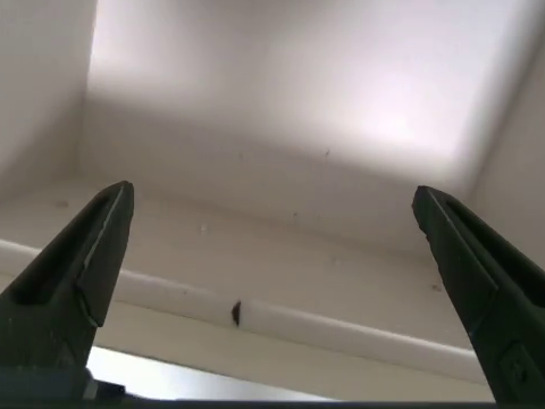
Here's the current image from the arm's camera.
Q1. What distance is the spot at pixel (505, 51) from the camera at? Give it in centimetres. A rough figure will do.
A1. 30

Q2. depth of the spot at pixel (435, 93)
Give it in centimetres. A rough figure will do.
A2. 31

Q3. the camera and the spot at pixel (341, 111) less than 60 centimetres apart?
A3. Yes

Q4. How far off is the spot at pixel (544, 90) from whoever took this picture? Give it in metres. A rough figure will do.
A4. 0.27

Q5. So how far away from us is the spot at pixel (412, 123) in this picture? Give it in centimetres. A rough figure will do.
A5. 31

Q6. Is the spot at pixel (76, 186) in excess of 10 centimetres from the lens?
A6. Yes

